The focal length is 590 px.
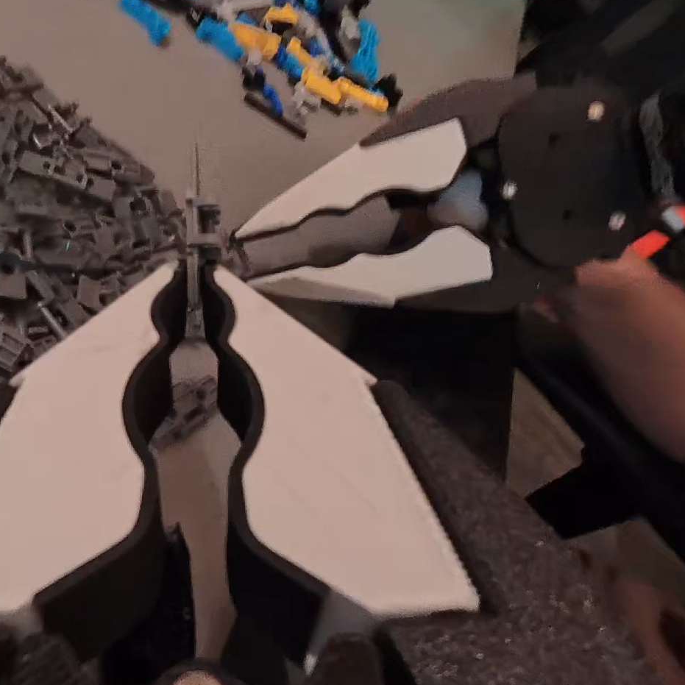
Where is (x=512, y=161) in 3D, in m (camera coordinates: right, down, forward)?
(0.063, -0.073, 0.258)

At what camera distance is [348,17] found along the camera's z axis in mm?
521

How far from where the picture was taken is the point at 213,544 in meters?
0.20

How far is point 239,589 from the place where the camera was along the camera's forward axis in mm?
79

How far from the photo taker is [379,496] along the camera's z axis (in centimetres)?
8.0

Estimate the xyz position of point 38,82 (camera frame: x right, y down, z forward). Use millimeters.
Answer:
(-134, -115, 233)

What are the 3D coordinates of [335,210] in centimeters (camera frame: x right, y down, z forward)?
(-0.6, -5.6, 25.4)

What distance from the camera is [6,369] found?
16.2 centimetres

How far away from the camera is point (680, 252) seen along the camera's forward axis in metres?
3.79

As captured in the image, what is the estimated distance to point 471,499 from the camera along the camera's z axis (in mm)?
82

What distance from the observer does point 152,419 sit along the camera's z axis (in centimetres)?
10.0

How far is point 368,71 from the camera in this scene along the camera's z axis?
484 millimetres
